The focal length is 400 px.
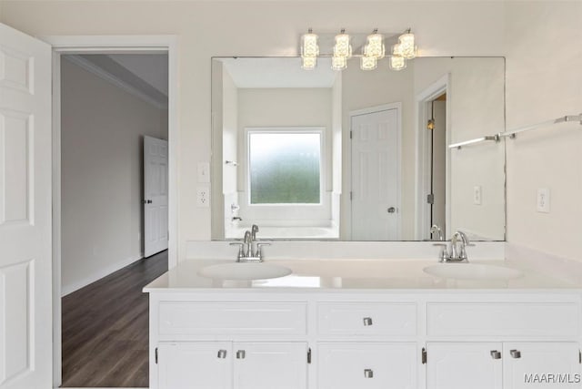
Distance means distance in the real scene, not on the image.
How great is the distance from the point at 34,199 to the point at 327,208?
155 centimetres

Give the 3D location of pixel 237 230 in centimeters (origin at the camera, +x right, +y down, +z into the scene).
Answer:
(-30, 20, 229)

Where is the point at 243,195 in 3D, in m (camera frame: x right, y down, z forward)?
(-0.27, 0.01, 2.29)

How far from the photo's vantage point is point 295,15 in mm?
2230

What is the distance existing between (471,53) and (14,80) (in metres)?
2.37

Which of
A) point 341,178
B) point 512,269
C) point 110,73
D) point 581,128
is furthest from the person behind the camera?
point 110,73

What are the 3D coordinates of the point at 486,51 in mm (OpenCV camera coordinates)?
(1087, -792, 2234)

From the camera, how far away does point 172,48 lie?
2.22 metres

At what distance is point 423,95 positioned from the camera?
2285 millimetres

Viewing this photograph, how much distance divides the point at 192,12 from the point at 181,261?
138cm

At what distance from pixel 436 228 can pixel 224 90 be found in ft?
4.68

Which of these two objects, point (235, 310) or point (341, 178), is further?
point (341, 178)

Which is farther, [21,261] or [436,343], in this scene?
[21,261]

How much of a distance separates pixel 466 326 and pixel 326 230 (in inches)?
35.4

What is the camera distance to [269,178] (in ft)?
7.66

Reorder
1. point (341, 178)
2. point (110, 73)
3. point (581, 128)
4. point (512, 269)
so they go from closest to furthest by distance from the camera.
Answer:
point (581, 128) → point (512, 269) → point (341, 178) → point (110, 73)

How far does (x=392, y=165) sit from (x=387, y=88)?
43cm

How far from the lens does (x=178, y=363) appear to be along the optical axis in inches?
64.9

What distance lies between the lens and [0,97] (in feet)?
6.15

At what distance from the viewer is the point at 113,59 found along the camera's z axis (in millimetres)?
4523

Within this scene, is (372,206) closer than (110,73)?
Yes

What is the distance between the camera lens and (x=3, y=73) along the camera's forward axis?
1.90 meters

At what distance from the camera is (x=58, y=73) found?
2307mm
